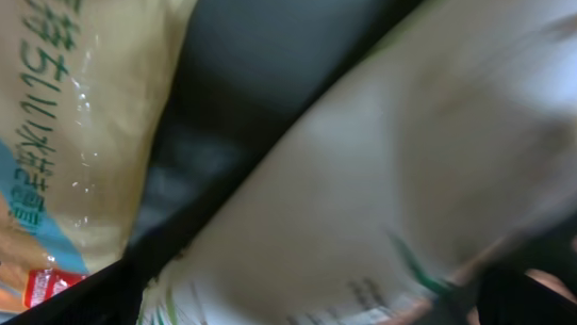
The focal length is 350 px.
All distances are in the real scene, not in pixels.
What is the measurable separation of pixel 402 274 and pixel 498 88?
0.140 feet

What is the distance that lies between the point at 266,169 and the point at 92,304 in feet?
0.169

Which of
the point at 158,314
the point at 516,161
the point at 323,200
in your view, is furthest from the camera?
the point at 158,314

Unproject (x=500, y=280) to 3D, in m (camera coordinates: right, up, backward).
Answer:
(0.048, -0.027, -0.076)

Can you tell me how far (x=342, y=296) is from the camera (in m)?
0.083

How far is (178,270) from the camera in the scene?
0.109 metres

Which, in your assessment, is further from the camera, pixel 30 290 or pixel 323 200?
pixel 30 290

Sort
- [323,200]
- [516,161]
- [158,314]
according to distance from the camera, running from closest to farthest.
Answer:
[516,161], [323,200], [158,314]

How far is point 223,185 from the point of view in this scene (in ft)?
0.370

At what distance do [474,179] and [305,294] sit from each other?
0.049 meters

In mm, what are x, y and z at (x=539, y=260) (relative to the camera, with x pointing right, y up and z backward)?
(66, -26, -88)

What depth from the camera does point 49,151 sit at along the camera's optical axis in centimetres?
7.6

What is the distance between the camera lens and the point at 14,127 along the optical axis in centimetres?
7.0

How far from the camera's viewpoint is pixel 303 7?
82 mm

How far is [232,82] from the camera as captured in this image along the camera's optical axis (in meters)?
0.092

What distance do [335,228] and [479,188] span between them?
0.033 meters

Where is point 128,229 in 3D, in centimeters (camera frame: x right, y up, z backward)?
(-4.6, -1.9, -10.1)

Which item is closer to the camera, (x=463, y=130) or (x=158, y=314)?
(x=463, y=130)

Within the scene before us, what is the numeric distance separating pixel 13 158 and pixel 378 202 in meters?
0.079

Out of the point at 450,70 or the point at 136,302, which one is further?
the point at 136,302

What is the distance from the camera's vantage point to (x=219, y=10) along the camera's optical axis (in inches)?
3.18

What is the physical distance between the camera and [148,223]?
4.74 inches

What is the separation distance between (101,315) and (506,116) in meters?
0.094
